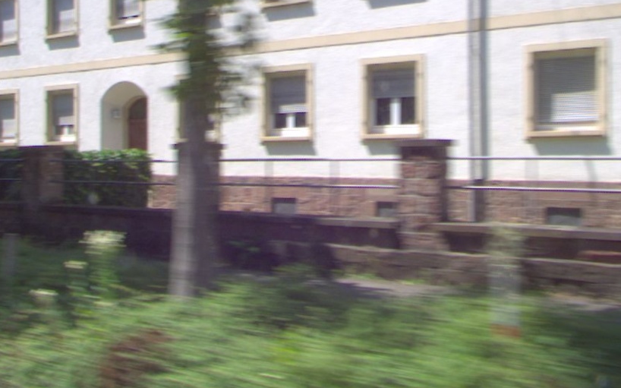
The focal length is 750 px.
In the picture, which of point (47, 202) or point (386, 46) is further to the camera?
point (386, 46)

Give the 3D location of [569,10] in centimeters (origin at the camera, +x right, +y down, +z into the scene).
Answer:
(476, -325, 1346)

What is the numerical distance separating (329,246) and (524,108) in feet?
21.1

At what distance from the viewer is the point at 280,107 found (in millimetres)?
17421

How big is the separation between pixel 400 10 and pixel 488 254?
846 centimetres

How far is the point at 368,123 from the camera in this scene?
16.0 meters

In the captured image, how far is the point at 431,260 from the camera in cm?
854

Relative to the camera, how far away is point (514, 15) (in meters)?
14.1

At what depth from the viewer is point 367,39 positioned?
15.8 meters

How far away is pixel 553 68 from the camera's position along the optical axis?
1381cm

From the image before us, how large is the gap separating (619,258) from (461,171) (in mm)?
7413

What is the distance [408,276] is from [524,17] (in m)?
7.28

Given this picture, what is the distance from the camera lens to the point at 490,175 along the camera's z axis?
47.4 feet

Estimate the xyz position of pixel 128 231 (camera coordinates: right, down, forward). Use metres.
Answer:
(-2.75, 0.53, 11.38)

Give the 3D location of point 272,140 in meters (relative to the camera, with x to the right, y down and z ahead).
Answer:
(-0.89, -1.19, 17.27)

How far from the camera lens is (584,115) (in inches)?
533

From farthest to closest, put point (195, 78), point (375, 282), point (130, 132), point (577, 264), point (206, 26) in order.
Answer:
point (130, 132) → point (375, 282) → point (577, 264) → point (206, 26) → point (195, 78)

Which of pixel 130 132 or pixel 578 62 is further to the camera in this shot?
pixel 130 132

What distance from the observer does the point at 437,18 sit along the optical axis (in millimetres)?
14931

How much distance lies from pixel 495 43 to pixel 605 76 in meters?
2.17

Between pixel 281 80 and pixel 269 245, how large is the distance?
8.20m

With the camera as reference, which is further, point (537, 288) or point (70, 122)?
point (70, 122)

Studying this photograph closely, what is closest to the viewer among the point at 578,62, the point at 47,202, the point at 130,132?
the point at 47,202
